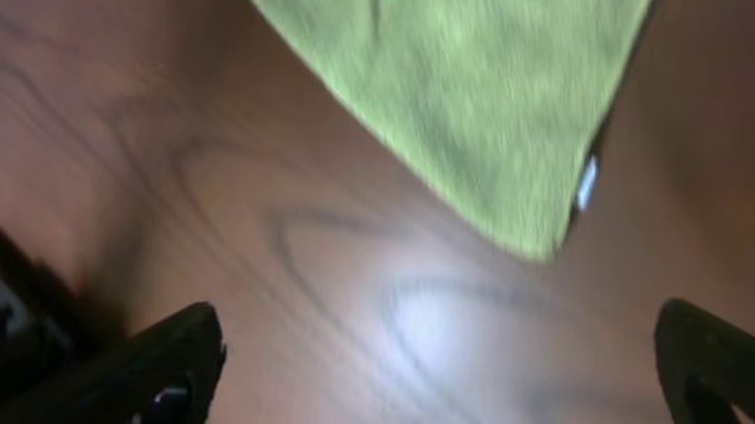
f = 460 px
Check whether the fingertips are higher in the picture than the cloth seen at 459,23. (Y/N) N
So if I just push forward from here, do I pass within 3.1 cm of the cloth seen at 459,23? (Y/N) N
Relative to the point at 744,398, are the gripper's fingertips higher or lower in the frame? higher
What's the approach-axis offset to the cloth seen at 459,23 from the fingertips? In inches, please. 7.4
